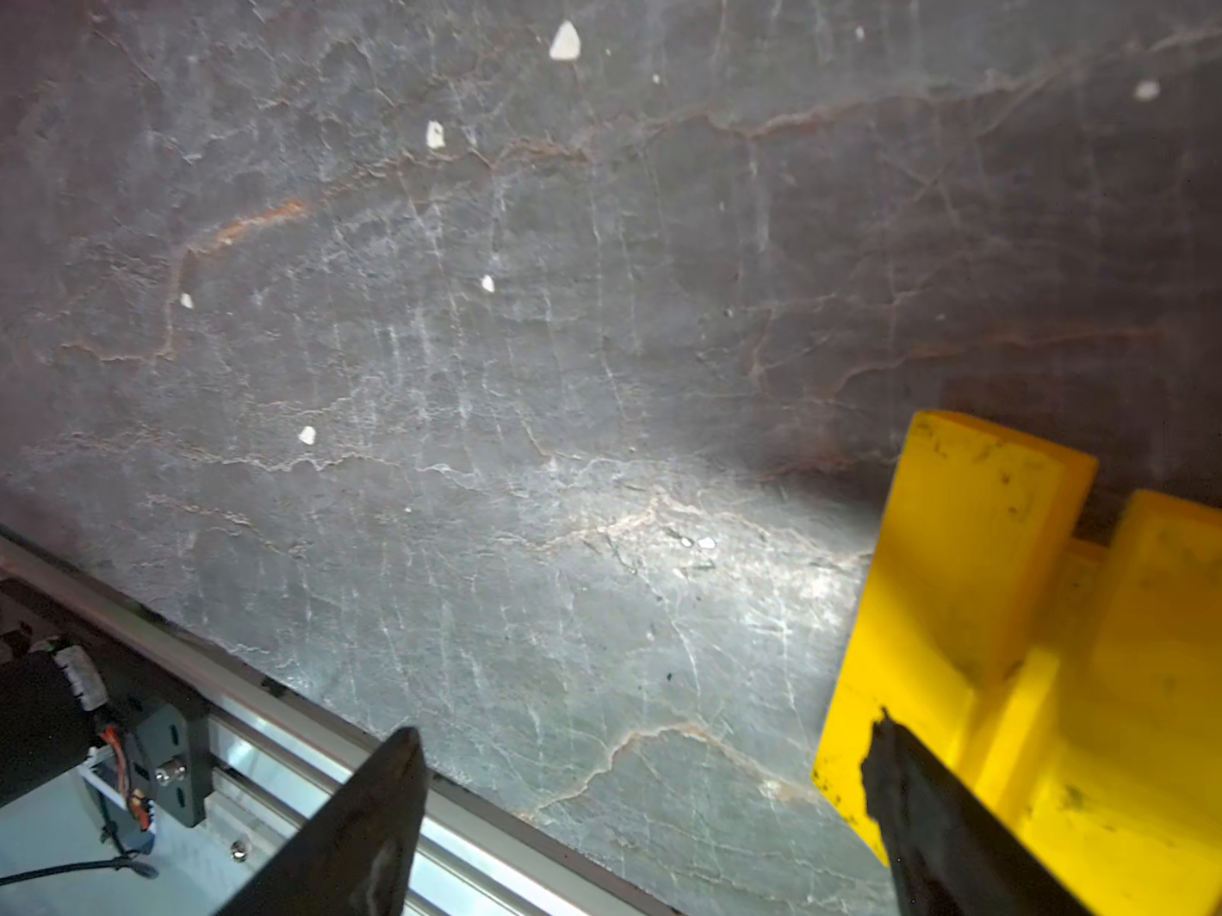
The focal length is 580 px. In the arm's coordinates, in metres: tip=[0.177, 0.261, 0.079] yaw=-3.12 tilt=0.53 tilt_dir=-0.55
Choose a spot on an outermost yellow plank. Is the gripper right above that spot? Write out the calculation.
Outermost yellow plank: at (955, 555)
Going straight down, the gripper lands at: (758, 598)
Offset right in the image ≈ 0.043 m
Offset up in the image ≈ 0.026 m
Image right, in the arm's axes = (cos(yaw), sin(yaw)) = (cos(-3.12), sin(-3.12)) = (-1.000, -0.022)
Image up, in the arm's axes = (-sin(yaw), cos(yaw)) = (0.022, -1.000)
Move = offset right · image right + offset up · image up = 0.043 · (-1.000, -0.022) + 0.026 · (0.022, -1.000) = (-0.042, -0.027) m
New position = tip + move = (0.177, 0.261) + (-0.042, -0.027) = (0.135, 0.234) m
Length of the move = √((-0.042)² + (-0.027)²) = 0.050 m
Lined up (within 0.02 m)? 0.050 ≥ 0.02, so no
